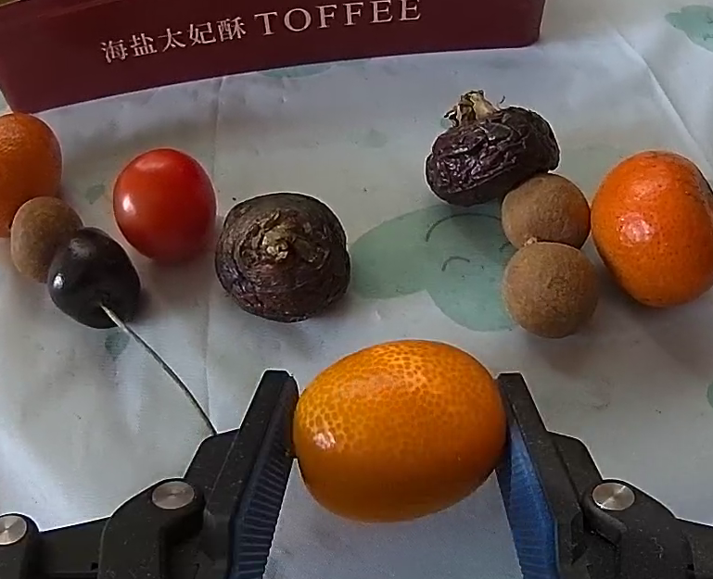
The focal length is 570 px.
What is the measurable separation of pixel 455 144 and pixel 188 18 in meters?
0.110

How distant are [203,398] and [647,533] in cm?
10.6

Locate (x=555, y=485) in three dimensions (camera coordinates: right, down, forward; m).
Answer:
(0.030, 0.030, 0.080)

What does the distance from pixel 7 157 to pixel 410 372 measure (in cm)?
13.9

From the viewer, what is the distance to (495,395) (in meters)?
0.102

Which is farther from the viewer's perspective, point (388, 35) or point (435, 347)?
point (388, 35)

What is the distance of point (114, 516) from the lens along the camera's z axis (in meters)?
0.073

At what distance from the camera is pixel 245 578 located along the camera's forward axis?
0.242 feet

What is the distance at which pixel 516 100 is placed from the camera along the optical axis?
0.190 meters

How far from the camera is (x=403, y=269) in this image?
0.156 m

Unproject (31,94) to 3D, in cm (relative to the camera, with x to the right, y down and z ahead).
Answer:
(-13.3, -7.5, 19.4)

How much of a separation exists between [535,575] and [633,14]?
24.8cm

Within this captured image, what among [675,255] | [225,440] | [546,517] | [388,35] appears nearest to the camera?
[546,517]

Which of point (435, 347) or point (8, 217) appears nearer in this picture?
point (435, 347)

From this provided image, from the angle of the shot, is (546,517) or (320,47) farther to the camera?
(320,47)

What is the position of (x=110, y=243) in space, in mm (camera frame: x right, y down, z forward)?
(-65, -11, 141)

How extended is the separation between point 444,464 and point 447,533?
0.033m

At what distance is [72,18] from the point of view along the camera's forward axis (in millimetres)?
171

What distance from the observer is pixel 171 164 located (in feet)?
0.479

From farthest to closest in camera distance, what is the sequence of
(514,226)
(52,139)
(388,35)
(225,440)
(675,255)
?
1. (388,35)
2. (52,139)
3. (514,226)
4. (675,255)
5. (225,440)

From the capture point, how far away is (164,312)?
152mm

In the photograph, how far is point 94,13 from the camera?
6.73 inches
